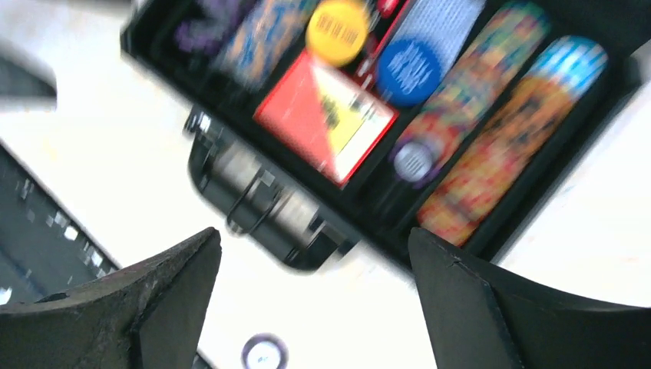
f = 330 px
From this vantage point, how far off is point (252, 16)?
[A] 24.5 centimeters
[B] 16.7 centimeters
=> A
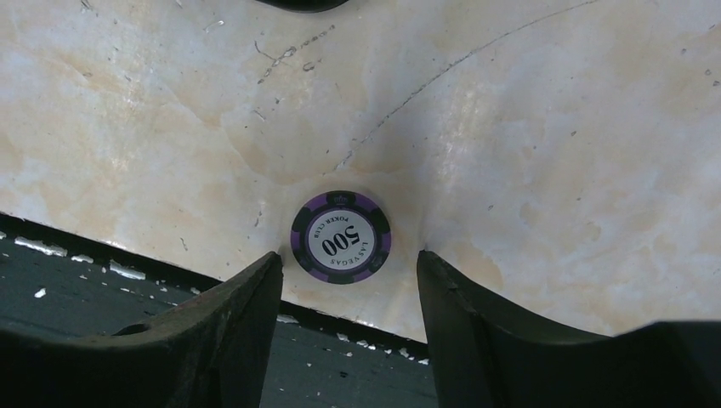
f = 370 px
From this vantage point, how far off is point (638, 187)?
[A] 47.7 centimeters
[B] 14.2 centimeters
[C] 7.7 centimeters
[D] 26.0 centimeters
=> B
